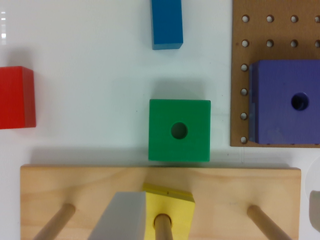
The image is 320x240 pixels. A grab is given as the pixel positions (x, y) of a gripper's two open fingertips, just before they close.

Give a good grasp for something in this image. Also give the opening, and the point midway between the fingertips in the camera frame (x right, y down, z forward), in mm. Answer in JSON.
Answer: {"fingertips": [[138, 129], [217, 129]], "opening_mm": 82, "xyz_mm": [18, 10, 318]}

